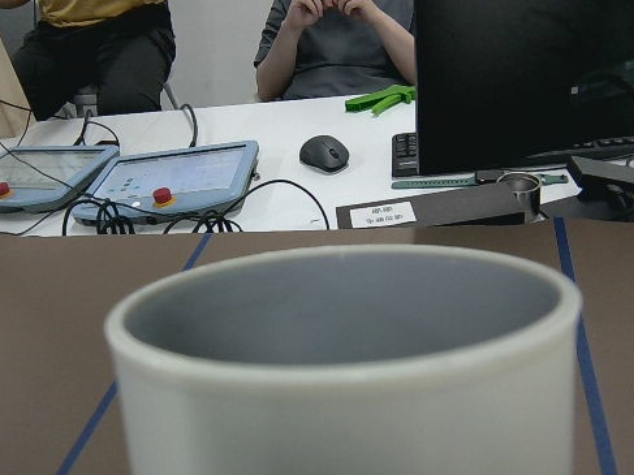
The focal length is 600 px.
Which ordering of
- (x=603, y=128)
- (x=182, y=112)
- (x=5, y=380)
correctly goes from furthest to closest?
(x=182, y=112)
(x=603, y=128)
(x=5, y=380)

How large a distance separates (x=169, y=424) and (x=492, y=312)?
0.082 meters

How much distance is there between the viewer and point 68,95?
179.1 cm

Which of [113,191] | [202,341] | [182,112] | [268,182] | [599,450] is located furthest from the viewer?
[182,112]

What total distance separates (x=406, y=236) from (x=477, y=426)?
573mm

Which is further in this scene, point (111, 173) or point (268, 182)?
point (111, 173)

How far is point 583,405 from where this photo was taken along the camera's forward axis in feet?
1.471

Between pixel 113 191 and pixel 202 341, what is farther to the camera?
pixel 113 191

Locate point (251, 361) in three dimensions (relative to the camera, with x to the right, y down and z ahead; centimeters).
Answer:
(-1.7, 3.3, 16.1)

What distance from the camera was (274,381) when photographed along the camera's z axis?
9.2cm

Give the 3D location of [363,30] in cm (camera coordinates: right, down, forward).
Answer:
(12.2, -54.0, 158.3)

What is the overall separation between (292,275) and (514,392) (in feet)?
0.238

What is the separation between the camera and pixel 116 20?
1802 millimetres

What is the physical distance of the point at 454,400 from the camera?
94 mm

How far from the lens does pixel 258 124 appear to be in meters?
1.279

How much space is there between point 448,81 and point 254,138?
63.9 centimetres

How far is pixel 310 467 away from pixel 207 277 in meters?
0.066

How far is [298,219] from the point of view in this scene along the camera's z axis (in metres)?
0.935

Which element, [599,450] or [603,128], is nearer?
[599,450]

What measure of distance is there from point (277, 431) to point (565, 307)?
60 mm

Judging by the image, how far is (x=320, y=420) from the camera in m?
0.093

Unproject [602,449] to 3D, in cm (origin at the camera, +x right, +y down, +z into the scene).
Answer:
(19.6, 14.6, 41.5)

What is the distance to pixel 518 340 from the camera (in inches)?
3.96
